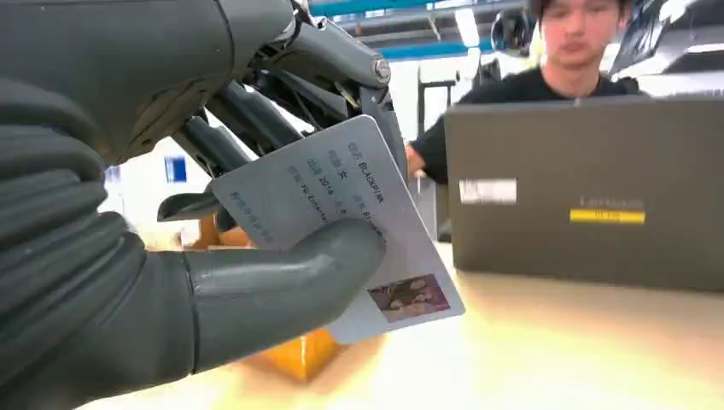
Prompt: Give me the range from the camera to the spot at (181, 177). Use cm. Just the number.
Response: 65.5

